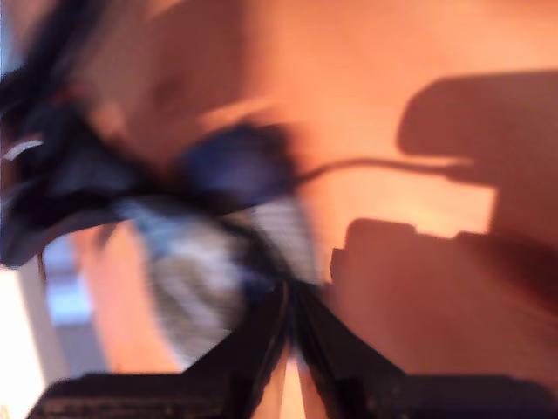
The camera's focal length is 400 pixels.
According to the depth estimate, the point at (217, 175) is 19.6 centimeters from the camera.
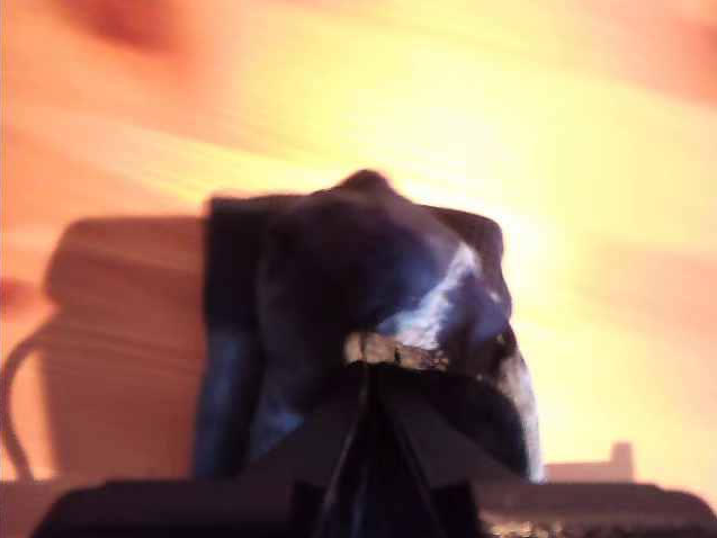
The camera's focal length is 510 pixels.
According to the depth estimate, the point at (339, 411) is 10.2 centimeters from the camera.
